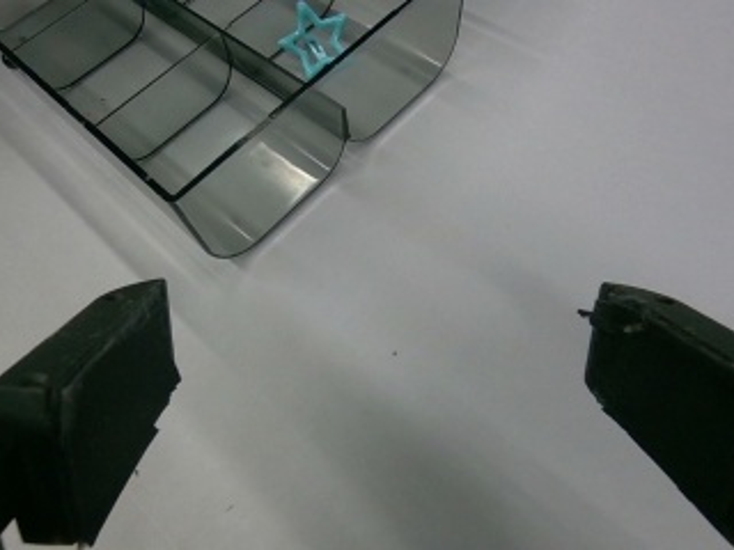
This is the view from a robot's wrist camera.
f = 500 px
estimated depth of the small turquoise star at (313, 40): 0.198 m
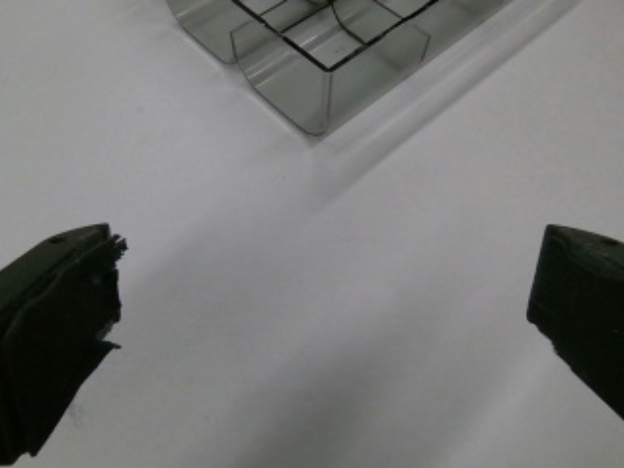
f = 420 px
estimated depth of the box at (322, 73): 0.149 m
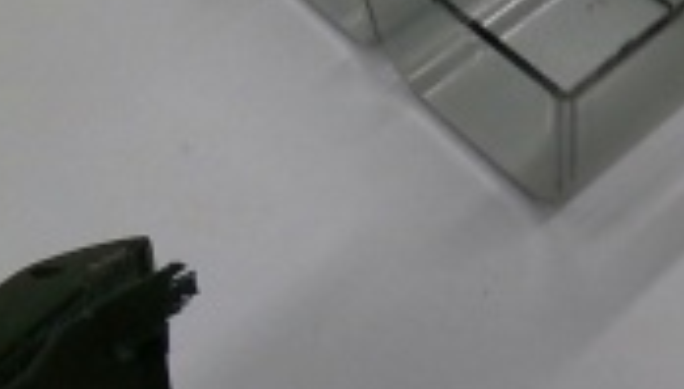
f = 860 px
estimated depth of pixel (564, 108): 0.141 m
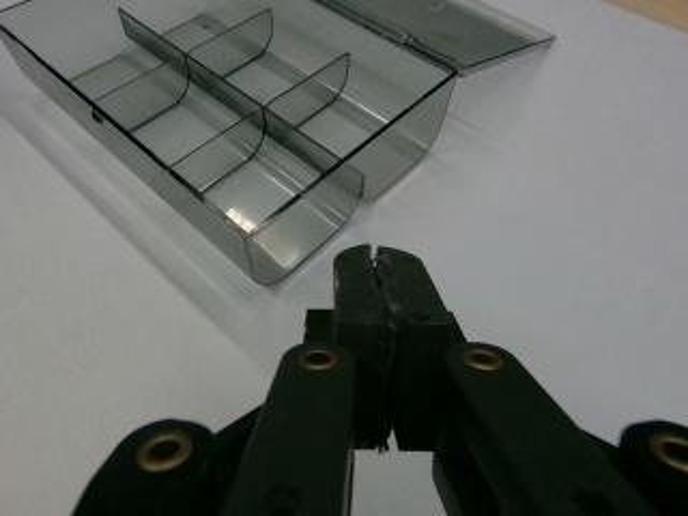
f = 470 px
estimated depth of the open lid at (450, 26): 0.298 m
